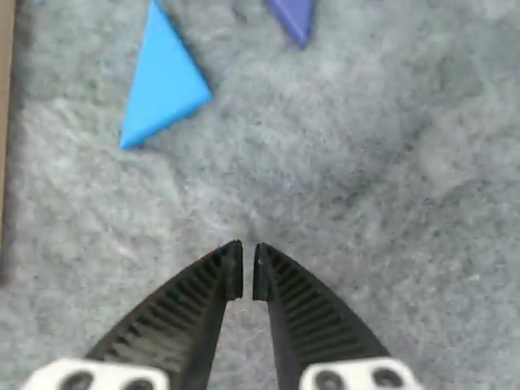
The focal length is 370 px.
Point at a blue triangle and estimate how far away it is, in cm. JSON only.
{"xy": [163, 81], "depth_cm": 11.7}
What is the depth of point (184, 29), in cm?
12.3
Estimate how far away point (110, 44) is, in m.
0.123
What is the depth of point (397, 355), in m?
0.147
